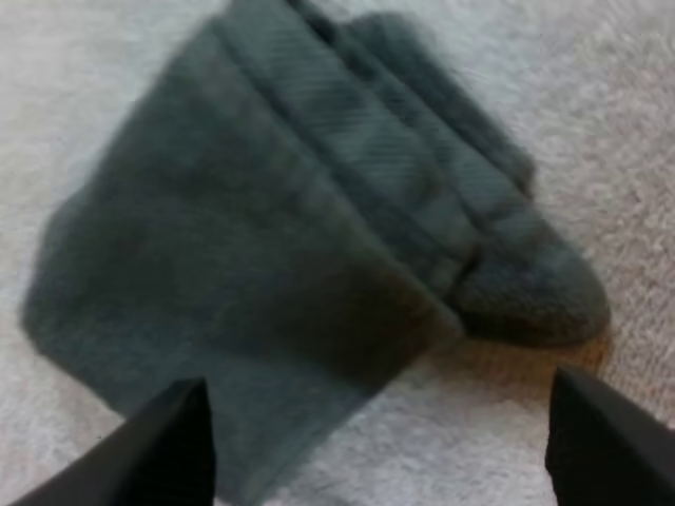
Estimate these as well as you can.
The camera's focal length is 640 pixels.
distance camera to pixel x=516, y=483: 219 millimeters
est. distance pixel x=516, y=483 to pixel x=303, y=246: 120 millimeters
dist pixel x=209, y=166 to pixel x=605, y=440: 121 millimeters
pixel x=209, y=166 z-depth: 164 millimeters
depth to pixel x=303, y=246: 160 millimeters
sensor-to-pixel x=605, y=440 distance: 72 millimeters
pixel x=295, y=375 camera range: 168 millimeters
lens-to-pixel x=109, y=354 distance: 174 millimeters
